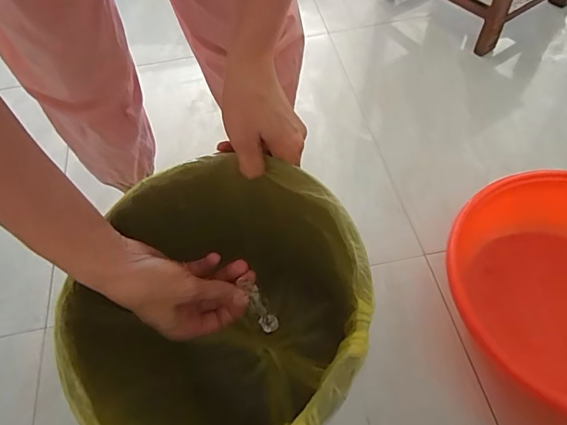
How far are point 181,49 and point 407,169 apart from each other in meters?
0.770

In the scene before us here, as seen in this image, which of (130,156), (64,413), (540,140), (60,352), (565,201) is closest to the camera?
(60,352)

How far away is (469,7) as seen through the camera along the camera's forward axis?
3.940 feet

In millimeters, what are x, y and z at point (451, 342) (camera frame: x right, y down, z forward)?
(316, 243, 848)

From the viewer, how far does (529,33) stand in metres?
1.396

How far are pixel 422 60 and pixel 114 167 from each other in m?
0.970

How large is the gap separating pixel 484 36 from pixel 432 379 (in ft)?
3.054

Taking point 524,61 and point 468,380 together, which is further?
point 524,61

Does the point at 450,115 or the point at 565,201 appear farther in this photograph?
the point at 450,115

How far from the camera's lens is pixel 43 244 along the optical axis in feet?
0.998

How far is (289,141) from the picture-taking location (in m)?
0.357

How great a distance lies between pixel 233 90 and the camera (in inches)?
13.43

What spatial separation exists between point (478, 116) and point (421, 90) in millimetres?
167

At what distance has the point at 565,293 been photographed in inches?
34.68

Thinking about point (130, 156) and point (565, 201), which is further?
point (565, 201)

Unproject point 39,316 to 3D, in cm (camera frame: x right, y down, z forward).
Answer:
(-51.2, 21.5, 89.5)

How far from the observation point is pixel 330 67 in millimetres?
1225

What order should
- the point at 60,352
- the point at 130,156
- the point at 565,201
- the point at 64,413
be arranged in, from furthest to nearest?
the point at 565,201 > the point at 64,413 > the point at 130,156 > the point at 60,352

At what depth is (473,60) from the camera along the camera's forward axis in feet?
4.148

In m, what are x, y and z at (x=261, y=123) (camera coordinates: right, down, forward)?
(-0.018, -0.072, 0.346)

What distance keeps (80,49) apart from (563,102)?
4.089ft

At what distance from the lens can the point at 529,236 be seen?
932 mm

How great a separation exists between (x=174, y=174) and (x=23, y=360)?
0.696 meters
